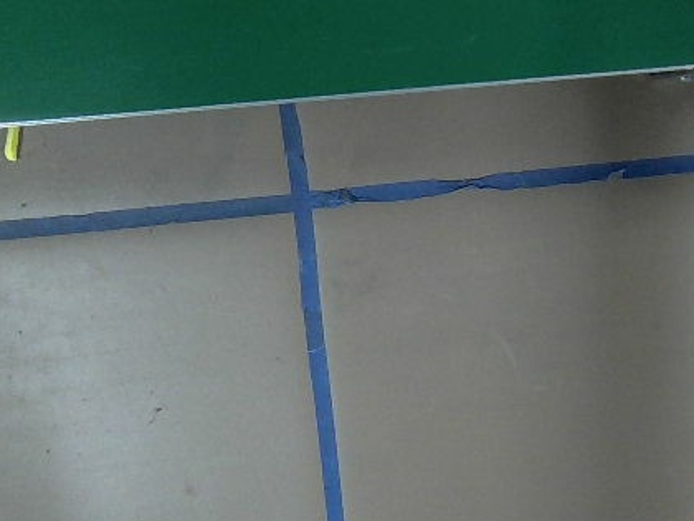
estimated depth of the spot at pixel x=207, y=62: 35 cm
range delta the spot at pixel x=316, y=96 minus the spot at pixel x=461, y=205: -8 cm
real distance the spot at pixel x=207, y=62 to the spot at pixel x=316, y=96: 5 cm
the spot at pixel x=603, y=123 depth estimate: 43 cm
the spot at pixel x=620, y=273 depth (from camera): 44 cm
